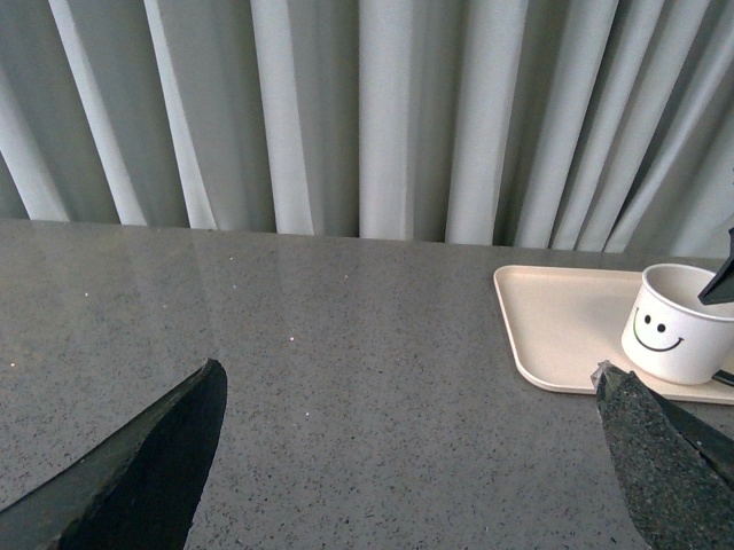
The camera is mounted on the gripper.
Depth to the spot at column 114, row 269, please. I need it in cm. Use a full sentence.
The spot at column 114, row 269 has a depth from the camera of 61.9 centimetres.
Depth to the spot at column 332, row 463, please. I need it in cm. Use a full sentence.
The spot at column 332, row 463 has a depth from the camera of 35.4 centimetres.
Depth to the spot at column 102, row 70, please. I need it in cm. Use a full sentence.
The spot at column 102, row 70 has a depth from the camera of 58.6 centimetres.
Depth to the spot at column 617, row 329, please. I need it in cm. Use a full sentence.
The spot at column 617, row 329 has a depth from the camera of 51.1 centimetres.
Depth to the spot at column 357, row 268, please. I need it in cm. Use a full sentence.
The spot at column 357, row 268 has a depth from the camera of 62.8 centimetres.
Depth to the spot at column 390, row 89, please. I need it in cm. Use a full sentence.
The spot at column 390, row 89 has a depth from the camera of 56.4 centimetres.
